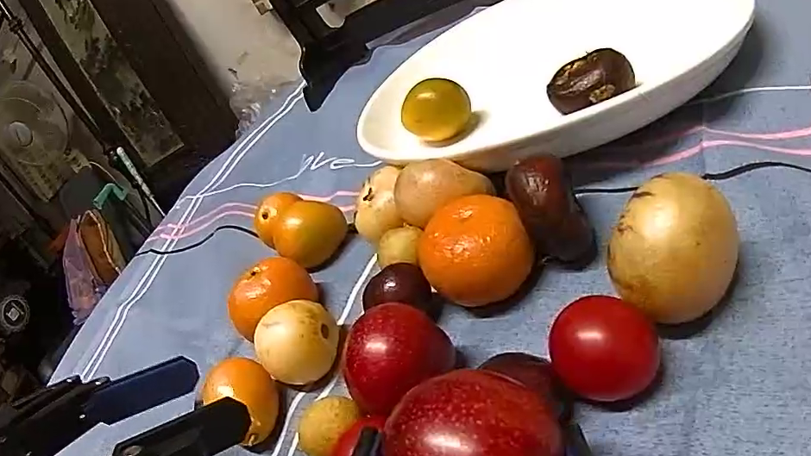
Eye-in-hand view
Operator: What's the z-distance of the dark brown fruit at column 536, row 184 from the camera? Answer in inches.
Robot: It's 7.3 in away.
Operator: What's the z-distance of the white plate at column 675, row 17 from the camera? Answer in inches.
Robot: It's 11.2 in away.
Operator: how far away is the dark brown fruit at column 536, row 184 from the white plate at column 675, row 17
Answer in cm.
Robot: About 20.3 cm.
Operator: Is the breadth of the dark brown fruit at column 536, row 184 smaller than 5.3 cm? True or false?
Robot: true
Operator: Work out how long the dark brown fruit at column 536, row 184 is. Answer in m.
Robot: I'd say 0.044 m.
